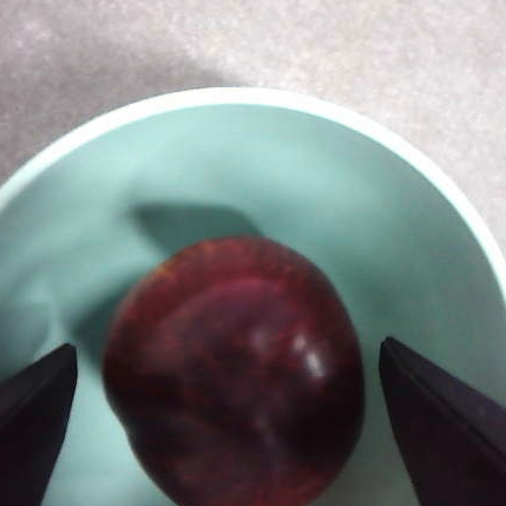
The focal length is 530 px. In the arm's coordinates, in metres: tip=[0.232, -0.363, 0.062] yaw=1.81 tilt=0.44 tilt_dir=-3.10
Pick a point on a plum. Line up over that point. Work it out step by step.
Plum: pixel (234, 375)
Spot straight below the gripper: (234, 355)
Offset right in the image ≈ -0.002 m
Offset up in the image ≈ 0.000 m
Image right, in the arm's axes = (cos(yaw), sin(yaw)) = (cos(1.81), sin(1.81)) = (-0.237, 0.972)
Image up, in the arm's axes = (-sin(yaw), cos(yaw)) = (-0.972, -0.237)
Move = offset right · image right + offset up · image up = -0.002 · (-0.237, 0.972) + 0.000 · (-0.972, -0.237) = (0.000, -0.002) m
Target = tip + move = (0.232, -0.363) + (0.000, -0.002) = (0.232, -0.365) m
Length of the move = √(0.000² + (-0.002)²) = 0.002 m
Already lined up (within 0.02 m)? 0.002 < 0.02, so yes
